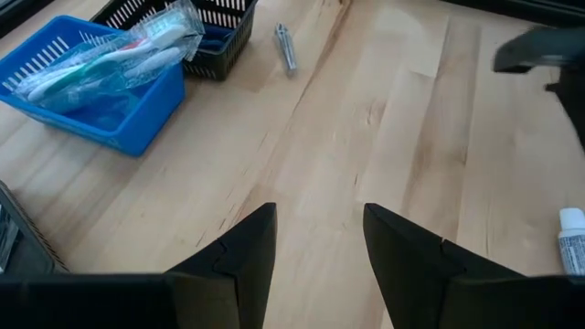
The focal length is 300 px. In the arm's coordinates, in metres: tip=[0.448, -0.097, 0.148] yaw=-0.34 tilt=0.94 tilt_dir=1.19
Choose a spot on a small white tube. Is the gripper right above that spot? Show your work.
Small white tube: pixel (569, 256)
Spot straight below the gripper: (297, 295)
Error right in the image ≈ 0.227 m
Error up in the image ≈ 0.030 m
Image right, in the arm's axes = (cos(yaw), sin(yaw)) = (cos(-0.34), sin(-0.34)) = (0.943, -0.333)
Image up, in the arm's axes = (-sin(yaw), cos(yaw)) = (0.333, 0.943)
Move = error right * image right + error up * image up = 0.227 * (0.943, -0.333) + 0.030 * (0.333, 0.943) = (0.224, -0.047) m
New position = tip + move = (0.448, -0.097) + (0.224, -0.047) = (0.672, -0.144) m
Length of the move = sqrt(0.224^2 + (-0.047)^2) = 0.229 m
Lined up (within 0.02 m)? 0.229 >= 0.02, so no
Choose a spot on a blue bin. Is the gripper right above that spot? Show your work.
Blue bin: pixel (68, 31)
Spot straight below the gripper: (297, 295)
Error right in the image ≈ -0.245 m
Error up in the image ≈ 0.245 m
Image right, in the arm's axes = (cos(yaw), sin(yaw)) = (cos(-0.34), sin(-0.34)) = (0.943, -0.333)
Image up, in the arm's axes = (-sin(yaw), cos(yaw)) = (0.333, 0.943)
Move = error right * image right + error up * image up = -0.245 * (0.943, -0.333) + 0.245 * (0.333, 0.943) = (-0.149, 0.313) m
New position = tip + move = (0.448, -0.097) + (-0.149, 0.313) = (0.299, 0.216) m
Length of the move = sqrt((-0.149)^2 + 0.313^2) = 0.347 m
Lined up (within 0.02 m)? 0.347 >= 0.02, so no
